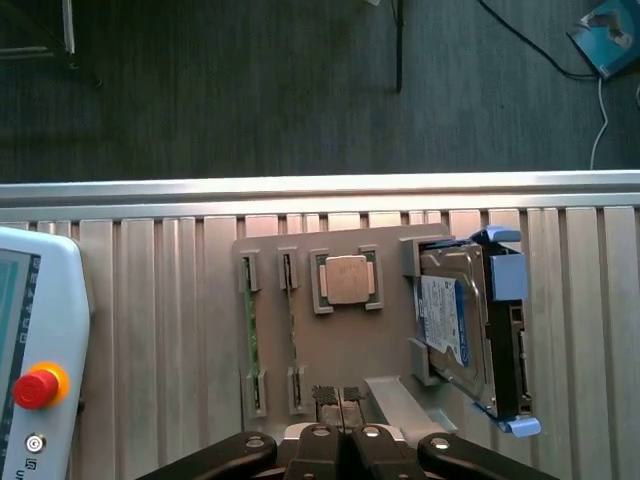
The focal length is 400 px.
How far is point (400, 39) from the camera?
116.1 cm

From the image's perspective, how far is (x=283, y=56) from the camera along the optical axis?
1.256 meters

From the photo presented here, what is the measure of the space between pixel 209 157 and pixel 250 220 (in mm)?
916

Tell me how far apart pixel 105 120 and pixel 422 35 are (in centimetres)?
105.3

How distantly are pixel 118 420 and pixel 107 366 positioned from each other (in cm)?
5.2

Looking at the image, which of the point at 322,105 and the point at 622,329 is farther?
the point at 322,105

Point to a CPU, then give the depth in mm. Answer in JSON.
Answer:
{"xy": [345, 281], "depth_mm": 360}

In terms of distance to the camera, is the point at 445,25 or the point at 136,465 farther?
the point at 445,25

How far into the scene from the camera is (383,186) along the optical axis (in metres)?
0.389

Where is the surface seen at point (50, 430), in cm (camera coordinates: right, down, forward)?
(-22.8, 15.8, 33.0)

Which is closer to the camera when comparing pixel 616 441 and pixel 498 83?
pixel 616 441

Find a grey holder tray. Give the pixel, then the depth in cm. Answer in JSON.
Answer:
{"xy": [345, 345], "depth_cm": 37.1}

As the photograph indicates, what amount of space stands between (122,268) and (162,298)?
48 mm

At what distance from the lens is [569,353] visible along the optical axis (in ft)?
1.275

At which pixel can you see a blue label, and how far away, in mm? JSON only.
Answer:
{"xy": [455, 331], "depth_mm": 274}

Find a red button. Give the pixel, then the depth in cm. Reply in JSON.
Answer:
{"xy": [35, 384], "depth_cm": 31.1}

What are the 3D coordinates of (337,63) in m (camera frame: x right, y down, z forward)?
(0.059, -0.584, 1.264)

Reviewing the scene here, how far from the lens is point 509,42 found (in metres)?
1.305

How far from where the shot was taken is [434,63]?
1283mm

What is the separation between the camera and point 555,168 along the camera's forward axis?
4.210ft

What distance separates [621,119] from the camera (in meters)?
1.303
